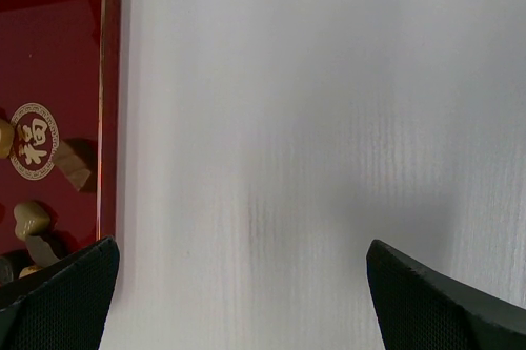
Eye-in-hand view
What about the red tray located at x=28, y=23, within 14 cm of the jaw tips? Return a boolean.
false
left/right distance from the fingertips to the chocolate located at x=75, y=160
Report lengths in centimetres.
left by 10.7 cm
How far forward until the jaws are level with the chocolate located at x=75, y=160 (centimetres)?
roughly 10.3 cm
